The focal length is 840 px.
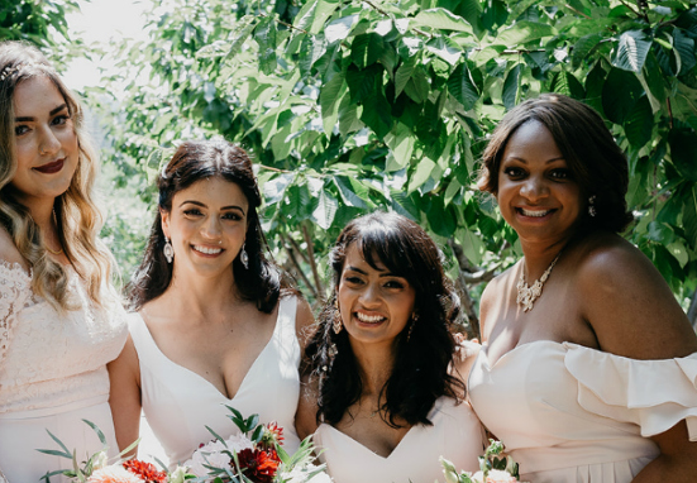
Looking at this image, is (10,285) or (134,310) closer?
(10,285)

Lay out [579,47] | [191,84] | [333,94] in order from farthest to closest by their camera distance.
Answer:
[191,84] > [333,94] > [579,47]

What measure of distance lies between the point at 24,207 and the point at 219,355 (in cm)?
85

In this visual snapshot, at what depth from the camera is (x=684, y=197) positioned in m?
2.64

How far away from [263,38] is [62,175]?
1.22m

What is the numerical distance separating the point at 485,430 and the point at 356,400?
0.41 metres

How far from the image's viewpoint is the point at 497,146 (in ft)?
8.30

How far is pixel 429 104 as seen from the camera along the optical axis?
8.62ft

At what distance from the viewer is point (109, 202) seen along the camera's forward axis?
15644 mm

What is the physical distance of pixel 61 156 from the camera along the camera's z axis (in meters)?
2.42

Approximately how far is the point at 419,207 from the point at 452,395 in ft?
2.88

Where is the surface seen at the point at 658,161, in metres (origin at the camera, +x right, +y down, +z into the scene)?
(0.93, -0.24, 2.69)

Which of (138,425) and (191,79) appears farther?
(191,79)

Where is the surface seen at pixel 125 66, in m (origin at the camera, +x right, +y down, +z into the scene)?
(-2.17, -1.71, 7.99)

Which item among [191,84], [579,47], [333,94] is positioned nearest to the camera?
[579,47]

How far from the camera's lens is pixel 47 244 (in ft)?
8.05

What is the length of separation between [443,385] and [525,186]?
2.24 feet

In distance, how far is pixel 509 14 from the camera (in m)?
3.03

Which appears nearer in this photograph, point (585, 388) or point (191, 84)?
point (585, 388)

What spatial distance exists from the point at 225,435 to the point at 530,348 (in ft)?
3.22

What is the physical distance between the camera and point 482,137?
2941 millimetres

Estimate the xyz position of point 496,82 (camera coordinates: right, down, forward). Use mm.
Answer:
(423, -461, 2527)

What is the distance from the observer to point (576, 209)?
2483mm
